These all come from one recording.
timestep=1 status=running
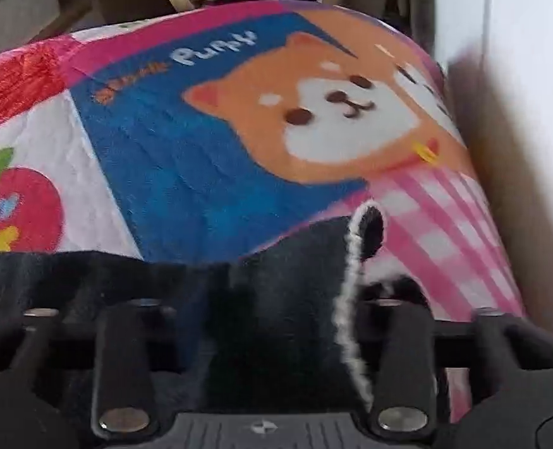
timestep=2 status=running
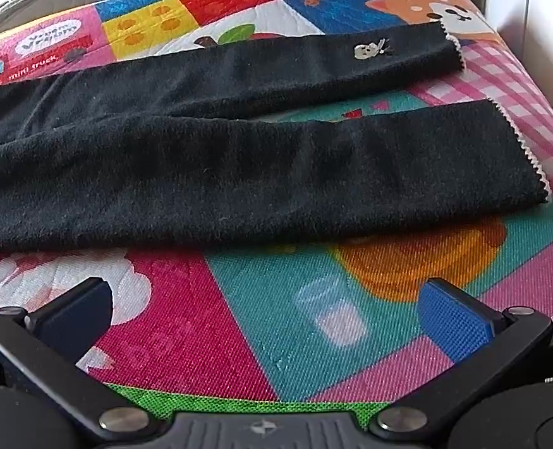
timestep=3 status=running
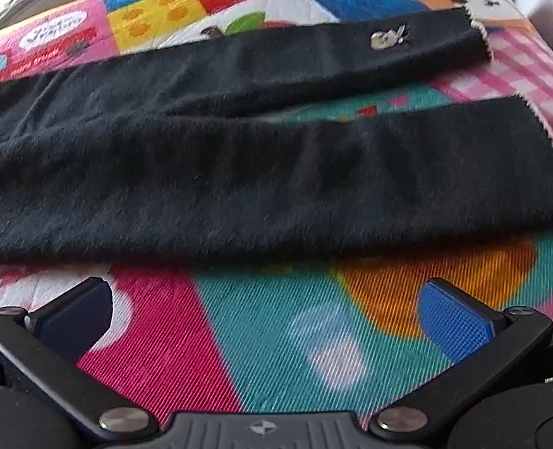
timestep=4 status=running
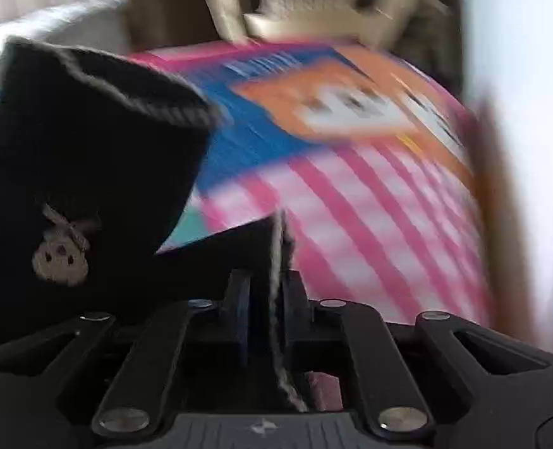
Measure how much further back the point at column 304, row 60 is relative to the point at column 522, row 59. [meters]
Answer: 0.145
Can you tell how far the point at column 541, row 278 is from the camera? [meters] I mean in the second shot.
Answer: 0.204
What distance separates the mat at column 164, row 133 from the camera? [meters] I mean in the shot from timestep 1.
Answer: 0.252
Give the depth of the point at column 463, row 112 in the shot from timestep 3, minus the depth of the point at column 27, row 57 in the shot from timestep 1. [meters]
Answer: -0.101
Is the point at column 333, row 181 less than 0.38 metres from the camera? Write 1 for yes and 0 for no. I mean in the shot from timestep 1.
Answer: 1
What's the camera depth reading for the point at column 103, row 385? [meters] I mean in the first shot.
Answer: 0.066
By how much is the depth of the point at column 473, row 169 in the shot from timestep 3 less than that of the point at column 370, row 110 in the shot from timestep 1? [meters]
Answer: 0.047
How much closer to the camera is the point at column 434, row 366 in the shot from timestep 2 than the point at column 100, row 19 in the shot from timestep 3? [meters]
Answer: 0.276
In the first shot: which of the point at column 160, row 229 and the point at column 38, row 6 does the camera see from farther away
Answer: point at column 38, row 6
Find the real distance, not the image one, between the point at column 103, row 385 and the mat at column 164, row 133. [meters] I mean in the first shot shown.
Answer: 0.204
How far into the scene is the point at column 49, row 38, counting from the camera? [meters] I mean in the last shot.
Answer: 0.994
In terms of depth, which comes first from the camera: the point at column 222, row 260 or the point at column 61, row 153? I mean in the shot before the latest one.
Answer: point at column 222, row 260
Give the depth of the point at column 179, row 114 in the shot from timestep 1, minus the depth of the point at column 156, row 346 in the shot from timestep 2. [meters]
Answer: 0.046
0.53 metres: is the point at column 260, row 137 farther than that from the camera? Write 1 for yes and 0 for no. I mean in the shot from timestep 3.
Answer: 0
